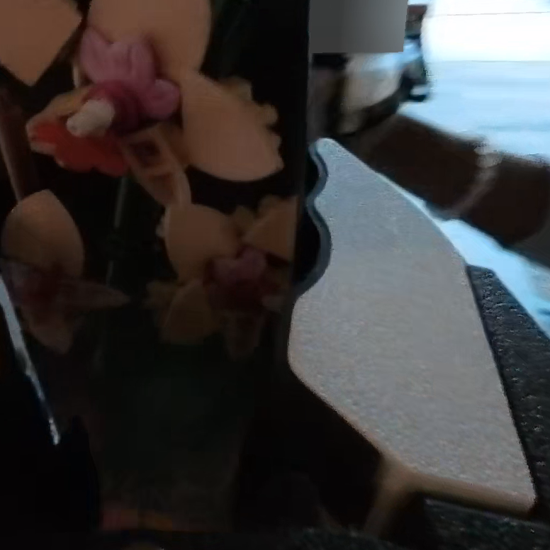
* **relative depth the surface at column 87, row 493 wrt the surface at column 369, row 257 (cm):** 3.5
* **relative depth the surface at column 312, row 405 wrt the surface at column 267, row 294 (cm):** -3.0
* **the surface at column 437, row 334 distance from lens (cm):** 8.7
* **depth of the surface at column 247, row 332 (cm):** 11.1
